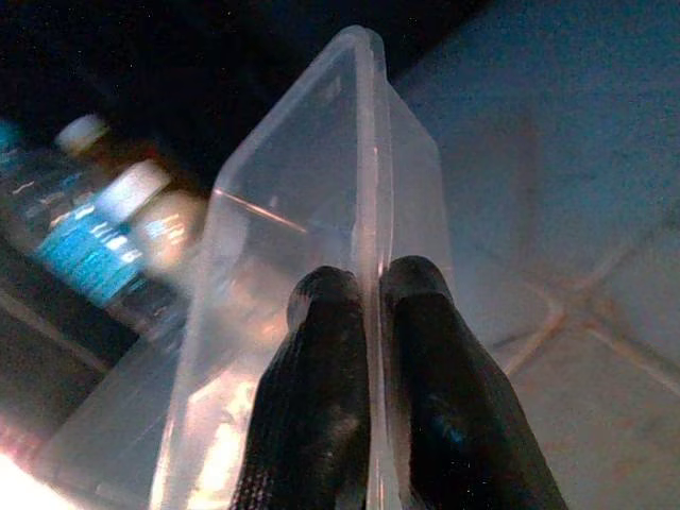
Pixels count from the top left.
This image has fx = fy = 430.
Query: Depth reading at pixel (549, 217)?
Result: Around 169 millimetres.
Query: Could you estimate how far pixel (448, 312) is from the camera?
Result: Around 73 millimetres.
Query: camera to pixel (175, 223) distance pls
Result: Around 265 millimetres.
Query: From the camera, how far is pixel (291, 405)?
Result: Around 58 millimetres.
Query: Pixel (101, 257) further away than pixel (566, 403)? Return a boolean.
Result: True
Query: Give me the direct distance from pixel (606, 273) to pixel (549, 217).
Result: Around 43 millimetres.
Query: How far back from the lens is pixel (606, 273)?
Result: Around 131 millimetres.
